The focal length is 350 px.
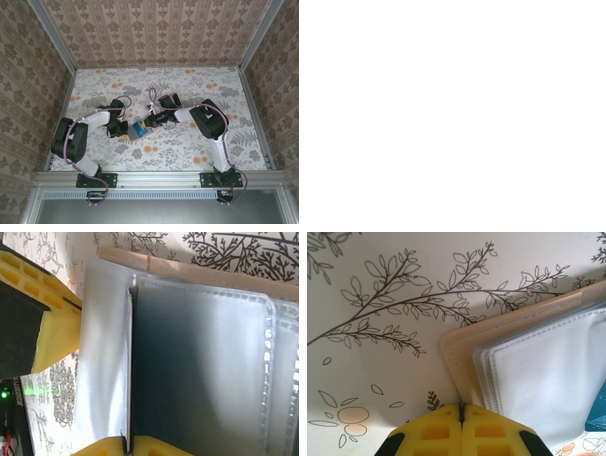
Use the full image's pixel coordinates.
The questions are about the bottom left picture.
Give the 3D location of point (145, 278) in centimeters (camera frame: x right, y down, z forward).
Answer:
(-0.2, -2.2, 11.7)

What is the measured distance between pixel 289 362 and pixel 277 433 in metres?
0.016

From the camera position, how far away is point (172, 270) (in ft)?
0.397

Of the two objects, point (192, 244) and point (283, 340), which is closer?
point (283, 340)

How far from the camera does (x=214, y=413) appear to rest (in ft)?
0.298

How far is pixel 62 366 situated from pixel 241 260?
0.585 ft

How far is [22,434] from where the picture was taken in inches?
13.86

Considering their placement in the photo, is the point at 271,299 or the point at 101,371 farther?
the point at 101,371

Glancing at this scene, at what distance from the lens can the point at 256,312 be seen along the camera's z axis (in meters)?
0.079

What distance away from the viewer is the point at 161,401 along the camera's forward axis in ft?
0.356

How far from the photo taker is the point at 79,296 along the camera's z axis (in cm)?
21.3

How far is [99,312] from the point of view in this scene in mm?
149

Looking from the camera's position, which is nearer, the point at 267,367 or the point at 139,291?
the point at 267,367

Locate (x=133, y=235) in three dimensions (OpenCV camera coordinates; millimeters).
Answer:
(-7, -47, 149)

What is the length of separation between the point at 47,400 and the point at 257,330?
0.793 ft

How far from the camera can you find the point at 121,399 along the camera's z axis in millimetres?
139
